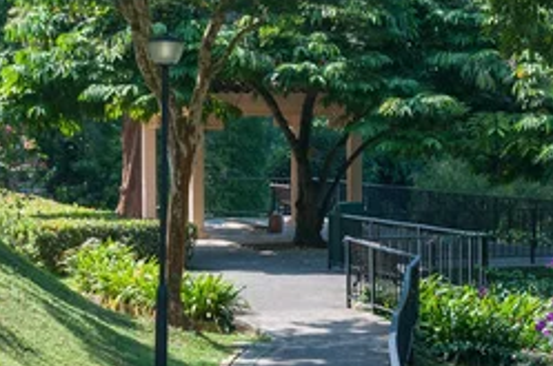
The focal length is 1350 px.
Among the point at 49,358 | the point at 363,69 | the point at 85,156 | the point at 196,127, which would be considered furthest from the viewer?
the point at 85,156

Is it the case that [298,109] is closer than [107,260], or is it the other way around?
[107,260]

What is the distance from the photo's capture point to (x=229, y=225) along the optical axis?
40.3 meters

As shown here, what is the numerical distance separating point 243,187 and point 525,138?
21.4m

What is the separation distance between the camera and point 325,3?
16.8 m

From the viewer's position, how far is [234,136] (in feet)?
158

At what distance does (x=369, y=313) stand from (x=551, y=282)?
417 cm

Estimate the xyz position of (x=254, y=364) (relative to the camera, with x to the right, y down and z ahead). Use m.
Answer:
(-0.25, 2.13, 15.91)

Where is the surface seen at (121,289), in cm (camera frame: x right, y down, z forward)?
(-214, 148, 1904)

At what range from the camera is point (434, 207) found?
28.9m

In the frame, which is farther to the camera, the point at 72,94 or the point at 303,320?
the point at 72,94

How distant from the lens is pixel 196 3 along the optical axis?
2093cm

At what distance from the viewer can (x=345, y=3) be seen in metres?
17.2

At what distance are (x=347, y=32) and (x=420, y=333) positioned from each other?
11.4 metres

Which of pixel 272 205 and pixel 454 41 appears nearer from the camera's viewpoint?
pixel 454 41

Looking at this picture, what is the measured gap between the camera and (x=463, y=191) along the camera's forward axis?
31.5 m

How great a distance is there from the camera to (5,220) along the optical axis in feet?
70.6

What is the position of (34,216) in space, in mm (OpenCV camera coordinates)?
(-4061, 563, 23349)

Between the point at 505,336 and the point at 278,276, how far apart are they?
9033 millimetres

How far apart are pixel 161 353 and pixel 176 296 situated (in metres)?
3.86

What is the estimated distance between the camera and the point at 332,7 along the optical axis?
1802 cm

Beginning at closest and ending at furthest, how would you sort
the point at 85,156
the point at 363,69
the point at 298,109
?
the point at 363,69, the point at 298,109, the point at 85,156

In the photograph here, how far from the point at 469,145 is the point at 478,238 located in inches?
312
